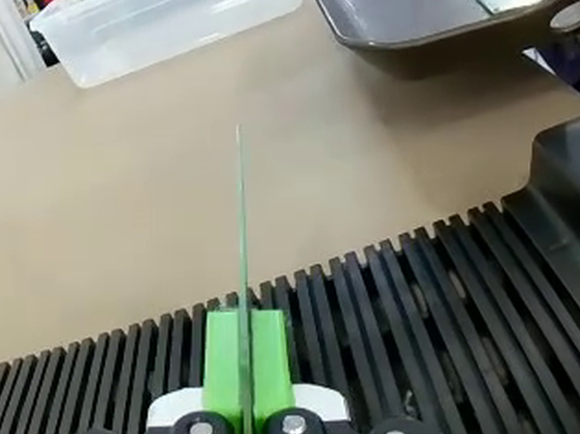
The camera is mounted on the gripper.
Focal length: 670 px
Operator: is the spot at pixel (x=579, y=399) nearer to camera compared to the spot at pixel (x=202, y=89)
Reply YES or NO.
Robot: YES.
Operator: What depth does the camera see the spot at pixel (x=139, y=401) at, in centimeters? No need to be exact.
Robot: Approximately 25 centimetres.
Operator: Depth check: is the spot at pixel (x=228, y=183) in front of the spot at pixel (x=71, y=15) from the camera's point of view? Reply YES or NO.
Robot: YES.
